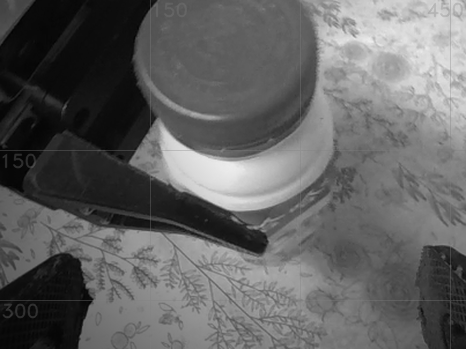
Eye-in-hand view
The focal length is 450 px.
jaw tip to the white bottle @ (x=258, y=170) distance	26 millimeters.
